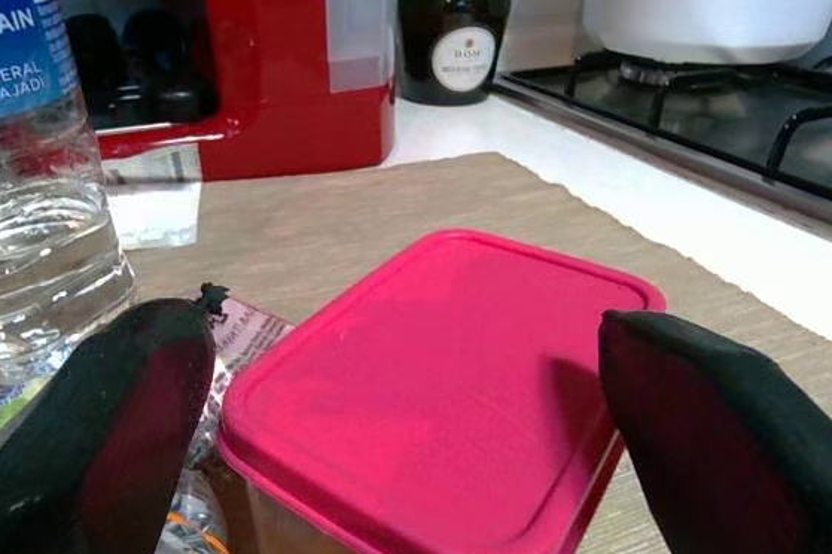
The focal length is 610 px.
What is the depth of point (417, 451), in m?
0.10
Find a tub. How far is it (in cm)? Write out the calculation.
Location: (439, 404)
Edge pixels: (232, 381), (605, 491)
Apparent span = √((605 - 232)² + (491 - 381)²) = 389 px
Physical span ≈ 6.5 cm
Depth = focal length · physical span / apparent span = 610 · 6.5 / 389 = 10.2 cm
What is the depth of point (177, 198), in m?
0.34
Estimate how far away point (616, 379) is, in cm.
9.5
